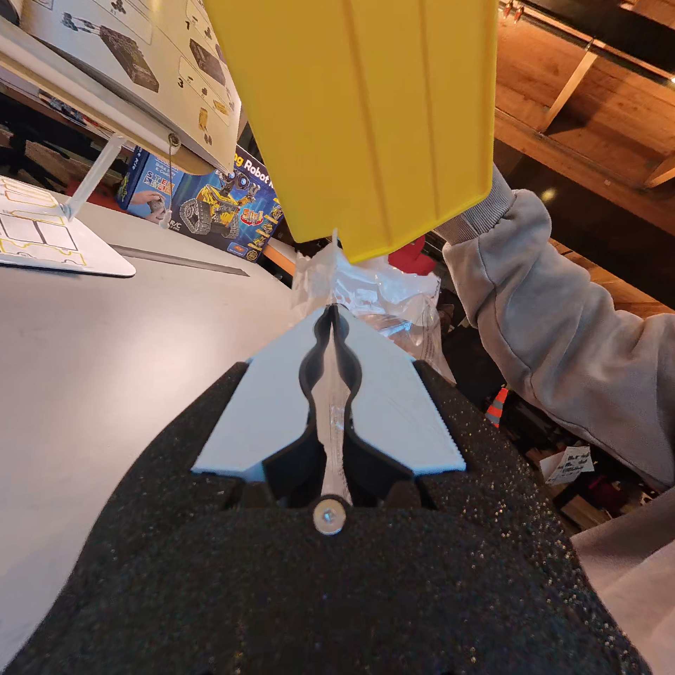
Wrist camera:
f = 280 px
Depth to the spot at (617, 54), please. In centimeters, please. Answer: Depth: 200.2 centimetres.
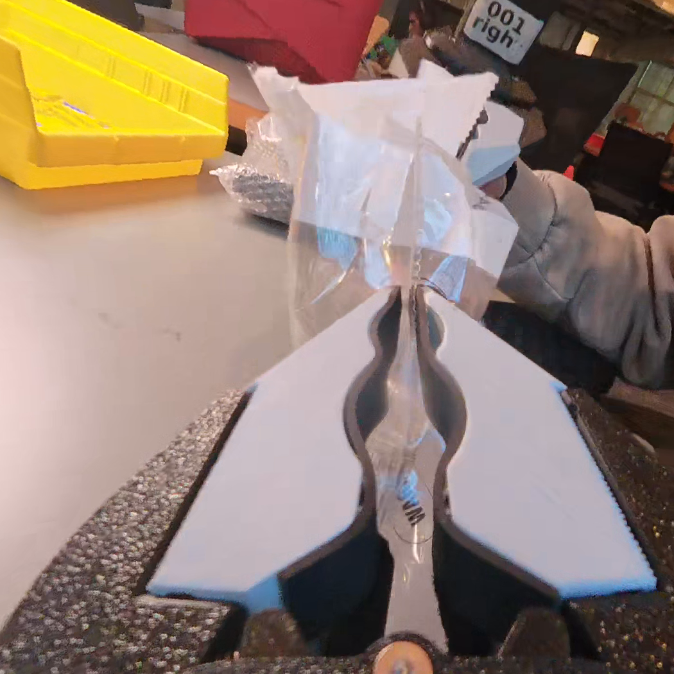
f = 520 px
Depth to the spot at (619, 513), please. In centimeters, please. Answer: Depth: 6.7 centimetres.
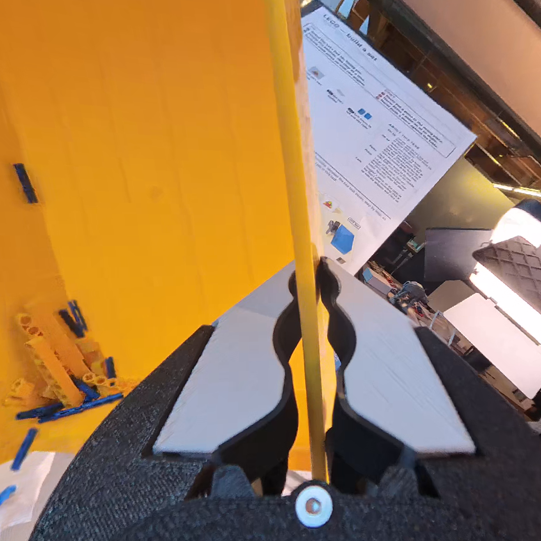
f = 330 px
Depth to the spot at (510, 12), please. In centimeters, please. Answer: Depth: 280.9 centimetres.
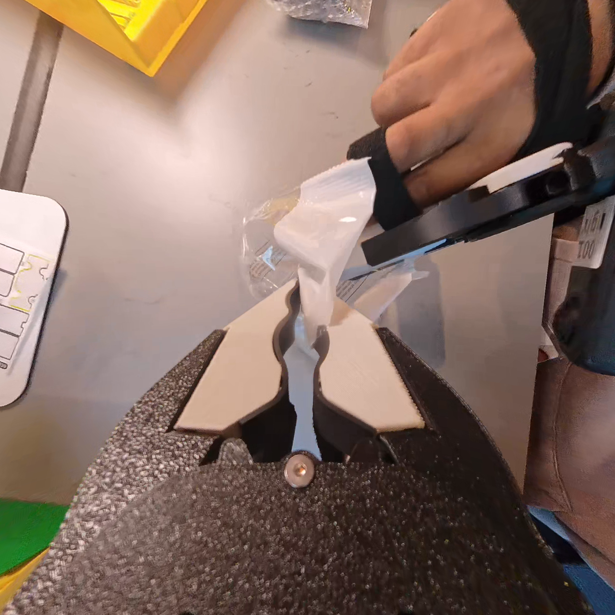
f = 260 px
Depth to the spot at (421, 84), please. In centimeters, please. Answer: Depth: 12.4 centimetres.
